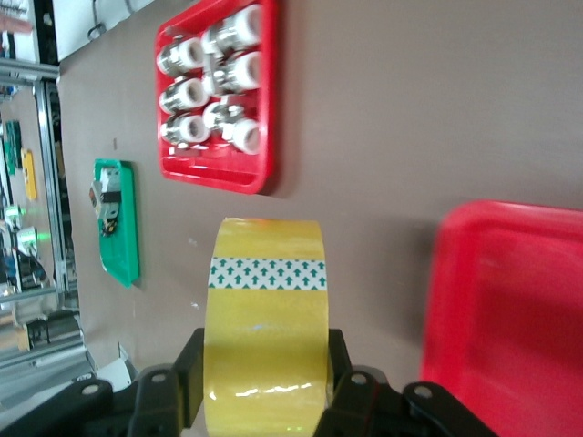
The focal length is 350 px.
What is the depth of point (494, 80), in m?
0.262
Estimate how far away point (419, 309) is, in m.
0.329
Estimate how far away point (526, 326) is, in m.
0.262
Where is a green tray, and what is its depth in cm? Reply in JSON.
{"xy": [118, 248], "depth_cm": 103.9}
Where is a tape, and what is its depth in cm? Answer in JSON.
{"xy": [266, 332], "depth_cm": 13.0}
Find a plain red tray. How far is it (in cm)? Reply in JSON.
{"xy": [505, 328], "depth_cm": 27.3}
